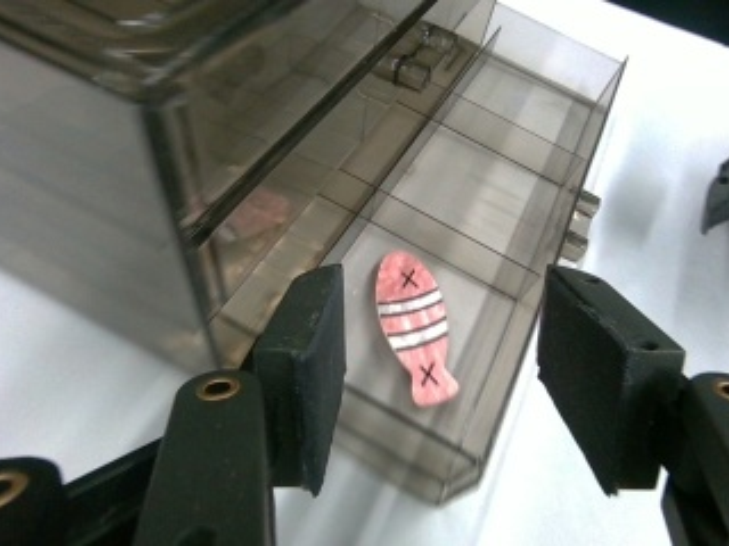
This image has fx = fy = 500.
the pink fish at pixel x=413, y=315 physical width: 0.021 meters
